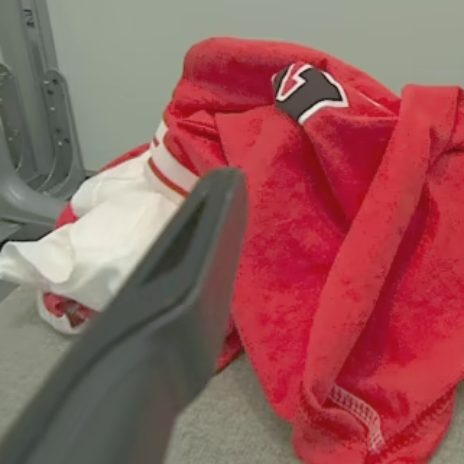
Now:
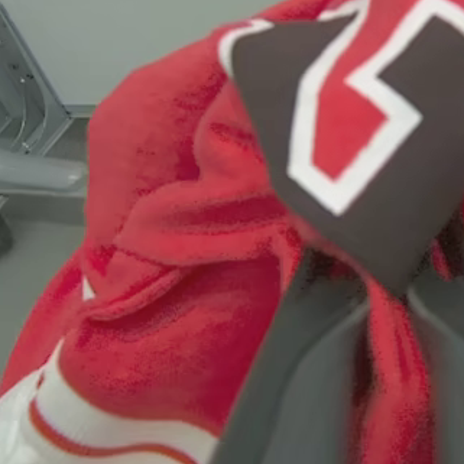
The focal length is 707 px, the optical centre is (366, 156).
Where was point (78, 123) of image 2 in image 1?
hidden
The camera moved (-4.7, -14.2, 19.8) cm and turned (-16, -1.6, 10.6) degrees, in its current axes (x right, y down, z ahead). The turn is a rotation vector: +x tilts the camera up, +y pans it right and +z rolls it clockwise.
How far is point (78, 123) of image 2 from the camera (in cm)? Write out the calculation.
In image 1: hidden, so can't triangulate
Depth ≈ 90.5 cm
